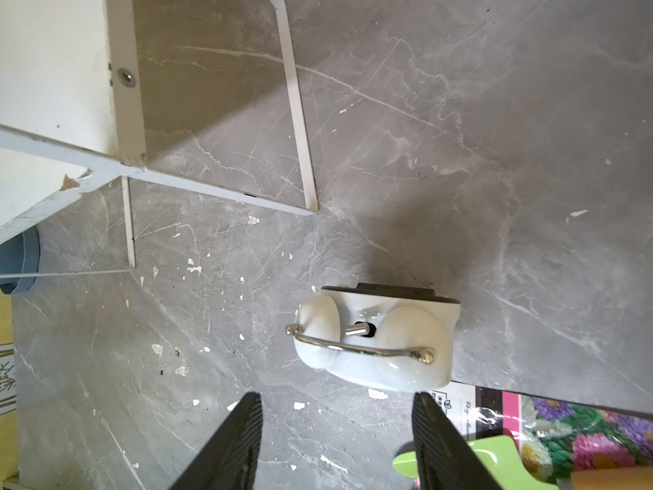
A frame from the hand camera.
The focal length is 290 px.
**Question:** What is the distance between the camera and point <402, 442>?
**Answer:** Around 22.4 cm.

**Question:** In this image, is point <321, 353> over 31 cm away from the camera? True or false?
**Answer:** false

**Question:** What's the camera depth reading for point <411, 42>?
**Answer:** Close to 23.1 cm.

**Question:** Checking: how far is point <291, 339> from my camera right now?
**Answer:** It's 27.3 cm away.

